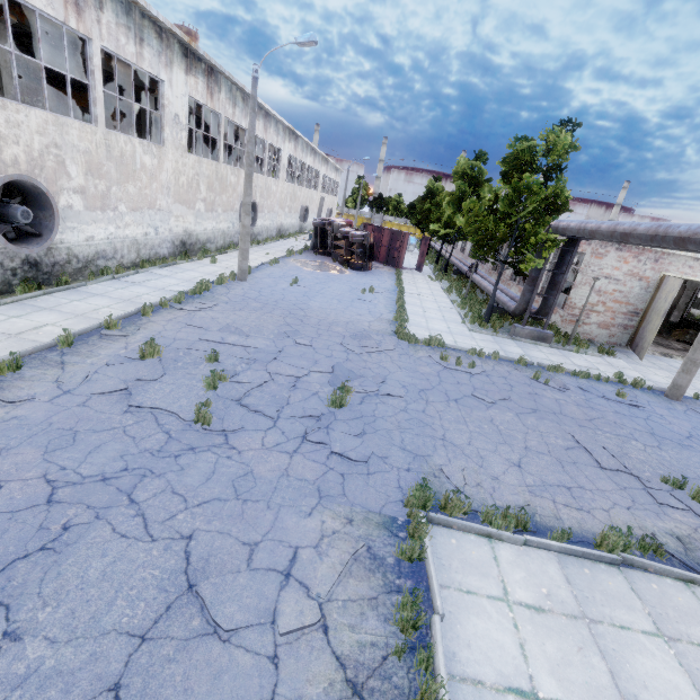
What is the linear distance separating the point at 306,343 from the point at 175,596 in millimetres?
8129

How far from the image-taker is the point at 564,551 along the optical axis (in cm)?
555

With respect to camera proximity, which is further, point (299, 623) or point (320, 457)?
point (320, 457)

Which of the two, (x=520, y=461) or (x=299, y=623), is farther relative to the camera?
(x=520, y=461)

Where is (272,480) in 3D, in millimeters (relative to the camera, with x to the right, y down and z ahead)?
(-1276, 2149, 5960)

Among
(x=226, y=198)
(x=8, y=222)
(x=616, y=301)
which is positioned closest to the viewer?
(x=8, y=222)

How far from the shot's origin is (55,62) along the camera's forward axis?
25.6 metres

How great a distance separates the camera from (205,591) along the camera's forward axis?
13.5 ft

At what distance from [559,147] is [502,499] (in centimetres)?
1488

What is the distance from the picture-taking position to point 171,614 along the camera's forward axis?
3.92m

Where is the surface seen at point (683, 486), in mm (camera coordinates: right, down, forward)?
(7090, 2894, 7593)

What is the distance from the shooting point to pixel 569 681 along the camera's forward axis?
3.95 metres

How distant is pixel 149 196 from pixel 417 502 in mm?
17796

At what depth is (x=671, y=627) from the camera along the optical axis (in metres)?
4.74

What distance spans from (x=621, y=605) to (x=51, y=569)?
7210 mm

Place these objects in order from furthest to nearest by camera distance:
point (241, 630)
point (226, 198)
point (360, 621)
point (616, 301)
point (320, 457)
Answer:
point (226, 198)
point (616, 301)
point (320, 457)
point (360, 621)
point (241, 630)

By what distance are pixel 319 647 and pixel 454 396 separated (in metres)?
7.25

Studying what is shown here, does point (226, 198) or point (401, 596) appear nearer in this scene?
point (401, 596)

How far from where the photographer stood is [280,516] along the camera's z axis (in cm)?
533

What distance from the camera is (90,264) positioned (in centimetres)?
1419

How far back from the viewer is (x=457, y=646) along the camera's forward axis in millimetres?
4093

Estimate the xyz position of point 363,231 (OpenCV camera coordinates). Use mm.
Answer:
(1028, -8868, 26946)

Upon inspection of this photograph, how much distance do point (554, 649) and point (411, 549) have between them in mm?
1882
